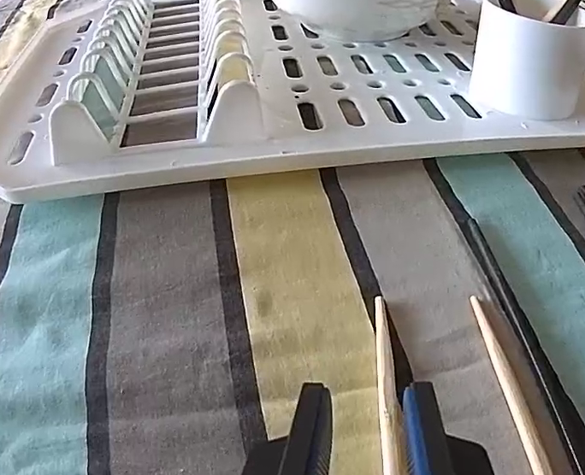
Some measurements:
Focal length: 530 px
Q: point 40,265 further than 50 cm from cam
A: no
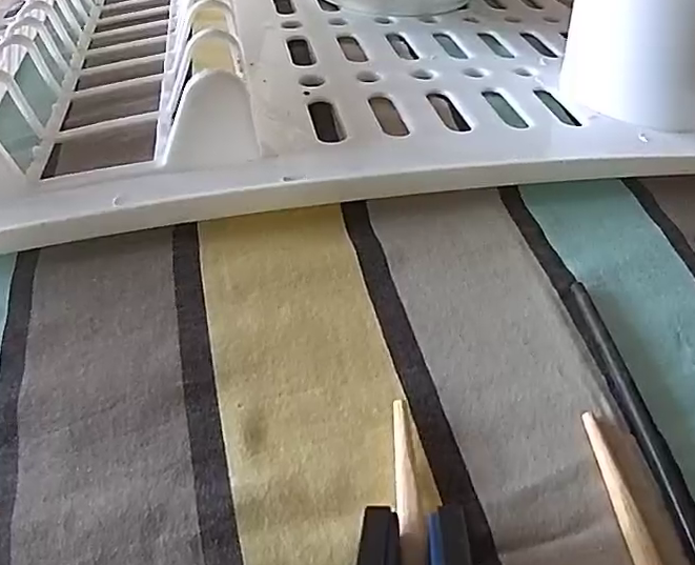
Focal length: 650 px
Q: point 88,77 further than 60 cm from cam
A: no
